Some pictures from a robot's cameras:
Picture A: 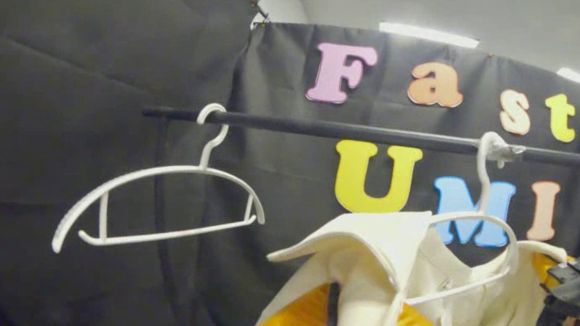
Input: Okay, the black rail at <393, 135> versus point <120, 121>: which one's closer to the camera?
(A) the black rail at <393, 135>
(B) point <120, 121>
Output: (A) the black rail at <393, 135>
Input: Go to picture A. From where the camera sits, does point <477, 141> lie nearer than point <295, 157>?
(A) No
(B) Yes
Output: (B) Yes
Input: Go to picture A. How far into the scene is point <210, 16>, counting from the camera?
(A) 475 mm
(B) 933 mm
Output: (B) 933 mm
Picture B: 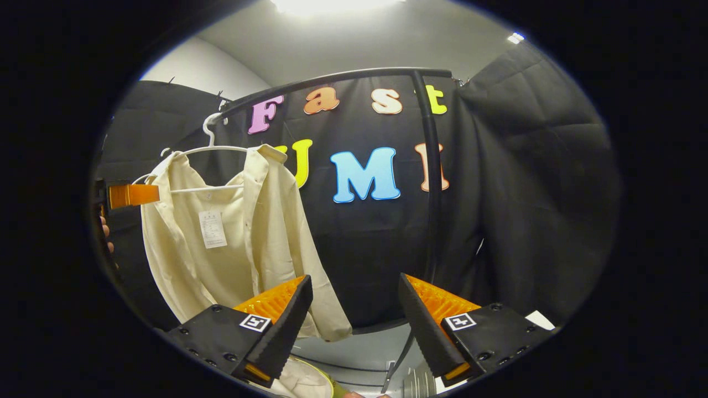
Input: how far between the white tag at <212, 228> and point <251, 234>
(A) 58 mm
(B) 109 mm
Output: (B) 109 mm
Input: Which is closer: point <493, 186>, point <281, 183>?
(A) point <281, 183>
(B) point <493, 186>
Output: (A) point <281, 183>
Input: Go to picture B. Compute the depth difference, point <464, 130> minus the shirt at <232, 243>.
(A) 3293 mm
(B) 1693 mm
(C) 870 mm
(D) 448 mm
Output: (D) 448 mm
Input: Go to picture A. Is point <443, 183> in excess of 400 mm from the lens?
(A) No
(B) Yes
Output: (B) Yes
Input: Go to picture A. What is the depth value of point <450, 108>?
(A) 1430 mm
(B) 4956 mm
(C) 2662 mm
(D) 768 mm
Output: (D) 768 mm
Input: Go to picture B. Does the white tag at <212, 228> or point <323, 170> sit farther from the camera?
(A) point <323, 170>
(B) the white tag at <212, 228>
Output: (A) point <323, 170>
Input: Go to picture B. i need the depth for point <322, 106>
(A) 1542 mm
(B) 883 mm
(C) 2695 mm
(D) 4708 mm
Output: (B) 883 mm
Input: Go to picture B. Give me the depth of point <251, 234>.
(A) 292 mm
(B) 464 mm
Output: (A) 292 mm
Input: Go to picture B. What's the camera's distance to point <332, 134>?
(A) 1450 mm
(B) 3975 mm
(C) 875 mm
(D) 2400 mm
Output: (C) 875 mm
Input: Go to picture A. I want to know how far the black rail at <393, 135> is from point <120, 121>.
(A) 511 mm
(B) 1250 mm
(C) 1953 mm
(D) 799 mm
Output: (D) 799 mm
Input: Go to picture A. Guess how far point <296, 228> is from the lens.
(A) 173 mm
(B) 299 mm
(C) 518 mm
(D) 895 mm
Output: (D) 895 mm
